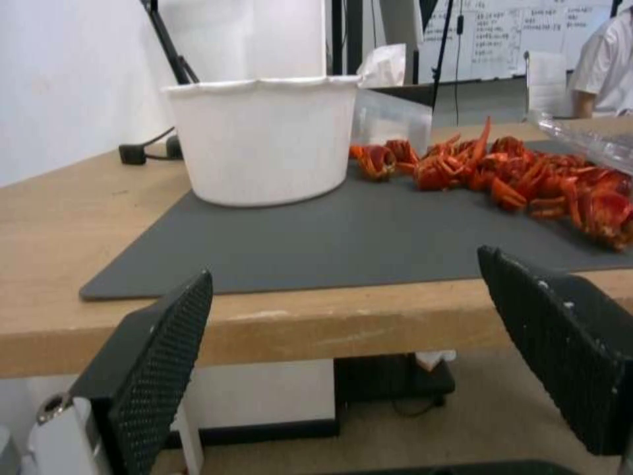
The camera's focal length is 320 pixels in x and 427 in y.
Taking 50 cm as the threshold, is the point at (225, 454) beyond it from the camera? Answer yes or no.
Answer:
yes
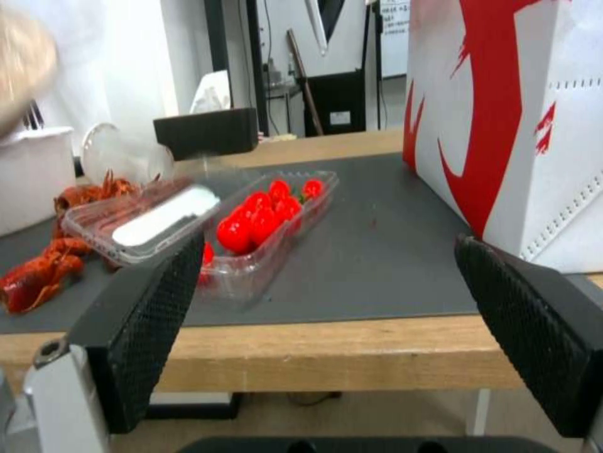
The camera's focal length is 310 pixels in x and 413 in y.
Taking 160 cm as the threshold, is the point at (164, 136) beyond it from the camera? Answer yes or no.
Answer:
no
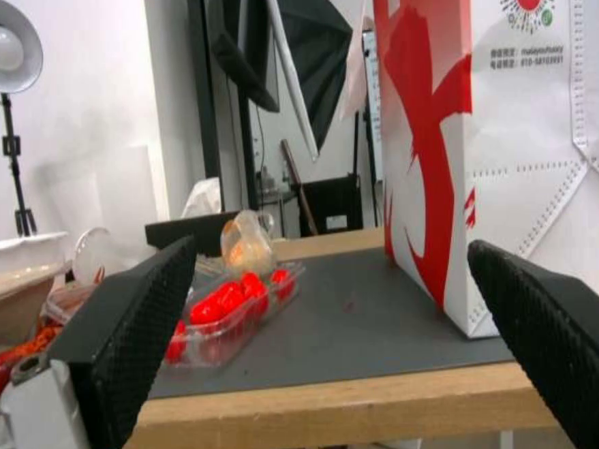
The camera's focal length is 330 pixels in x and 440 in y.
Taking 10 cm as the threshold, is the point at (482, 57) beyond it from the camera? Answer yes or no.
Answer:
yes
